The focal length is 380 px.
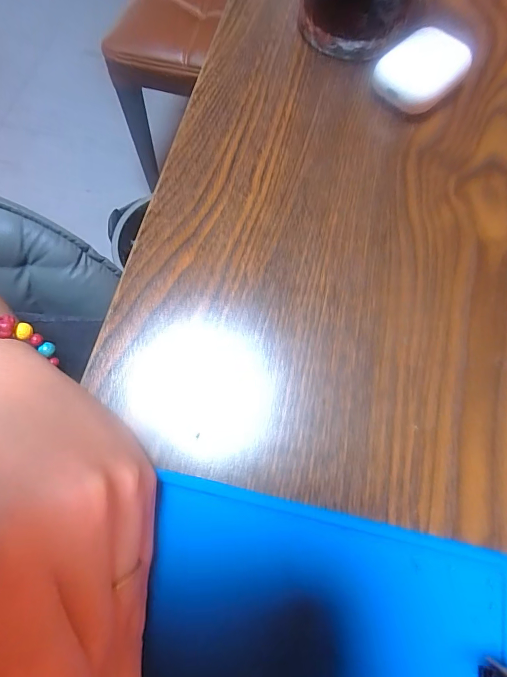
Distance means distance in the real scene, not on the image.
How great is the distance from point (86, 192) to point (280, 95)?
3.549 feet

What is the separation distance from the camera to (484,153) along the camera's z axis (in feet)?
0.785

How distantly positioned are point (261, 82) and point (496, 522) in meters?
0.282

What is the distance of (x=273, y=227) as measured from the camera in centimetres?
21.8

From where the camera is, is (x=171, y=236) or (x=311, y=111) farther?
(x=311, y=111)

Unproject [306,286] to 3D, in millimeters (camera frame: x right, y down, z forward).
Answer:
(28, -28, 206)

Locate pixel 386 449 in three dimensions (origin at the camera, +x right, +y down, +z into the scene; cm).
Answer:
(6.3, 5.2, 18.1)

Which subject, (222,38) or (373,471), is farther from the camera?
(222,38)

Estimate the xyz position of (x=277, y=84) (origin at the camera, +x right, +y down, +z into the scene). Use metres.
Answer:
(0.016, -0.167, 0.252)

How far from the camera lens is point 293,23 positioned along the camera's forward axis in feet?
0.879

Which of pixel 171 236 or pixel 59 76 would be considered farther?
pixel 59 76

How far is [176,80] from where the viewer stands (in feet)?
2.381

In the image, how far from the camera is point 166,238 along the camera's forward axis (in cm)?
21.3

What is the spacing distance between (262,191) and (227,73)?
0.096 meters

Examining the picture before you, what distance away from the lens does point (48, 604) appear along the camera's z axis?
0.098 m

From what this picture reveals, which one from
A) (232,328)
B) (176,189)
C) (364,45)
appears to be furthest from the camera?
(364,45)

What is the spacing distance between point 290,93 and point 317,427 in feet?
0.694

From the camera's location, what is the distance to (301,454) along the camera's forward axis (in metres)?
0.179

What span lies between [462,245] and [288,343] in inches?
4.53

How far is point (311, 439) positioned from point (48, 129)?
1416 mm

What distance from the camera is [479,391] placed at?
0.630 ft

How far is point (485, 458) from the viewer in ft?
0.597

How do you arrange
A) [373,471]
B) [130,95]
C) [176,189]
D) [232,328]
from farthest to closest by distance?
[130,95]
[176,189]
[232,328]
[373,471]
